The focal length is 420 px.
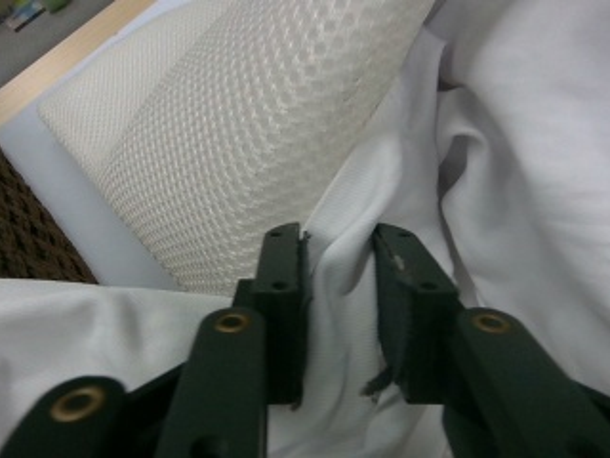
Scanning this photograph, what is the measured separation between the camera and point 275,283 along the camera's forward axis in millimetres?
79

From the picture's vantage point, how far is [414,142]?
132 millimetres

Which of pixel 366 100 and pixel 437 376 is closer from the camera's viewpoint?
pixel 437 376

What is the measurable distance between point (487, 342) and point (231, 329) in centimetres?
4.0

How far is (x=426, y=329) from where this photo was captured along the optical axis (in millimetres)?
76

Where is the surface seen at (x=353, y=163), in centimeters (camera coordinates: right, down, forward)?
(1.3, -1.7, 11.0)

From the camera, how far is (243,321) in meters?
0.070

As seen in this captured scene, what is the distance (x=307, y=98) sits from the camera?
10.0cm

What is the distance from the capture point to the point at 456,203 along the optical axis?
0.533ft

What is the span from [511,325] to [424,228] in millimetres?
79

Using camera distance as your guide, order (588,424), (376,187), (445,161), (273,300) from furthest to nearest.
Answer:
(445,161), (376,187), (273,300), (588,424)

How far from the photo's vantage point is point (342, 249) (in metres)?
0.097

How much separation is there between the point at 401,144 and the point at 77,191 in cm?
22.5

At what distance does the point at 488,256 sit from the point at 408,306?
0.329ft

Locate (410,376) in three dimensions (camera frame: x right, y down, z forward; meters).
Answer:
(0.020, 0.028, 0.078)

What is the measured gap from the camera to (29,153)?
0.959 feet

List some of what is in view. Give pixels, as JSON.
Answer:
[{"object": "mesh bag", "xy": [262, 123]}, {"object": "white cloth", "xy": [567, 191]}]

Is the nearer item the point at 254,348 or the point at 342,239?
the point at 254,348
